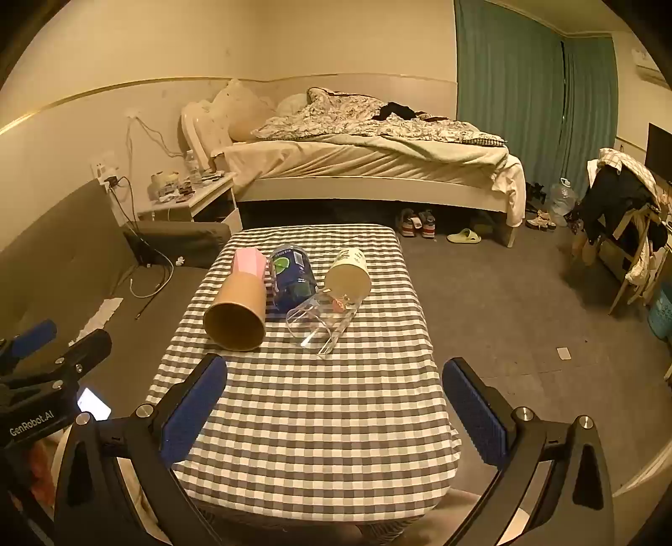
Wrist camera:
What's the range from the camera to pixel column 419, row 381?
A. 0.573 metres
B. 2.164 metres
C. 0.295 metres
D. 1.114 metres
C. 0.295 metres
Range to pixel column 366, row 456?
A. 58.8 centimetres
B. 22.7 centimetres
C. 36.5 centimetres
B. 22.7 centimetres
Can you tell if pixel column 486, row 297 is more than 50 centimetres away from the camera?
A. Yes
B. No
A. Yes
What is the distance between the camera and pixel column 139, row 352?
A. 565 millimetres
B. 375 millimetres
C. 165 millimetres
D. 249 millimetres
A. 565 millimetres
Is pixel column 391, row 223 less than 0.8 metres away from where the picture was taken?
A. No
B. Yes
A. No
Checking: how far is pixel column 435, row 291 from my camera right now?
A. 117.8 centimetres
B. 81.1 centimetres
A. 117.8 centimetres
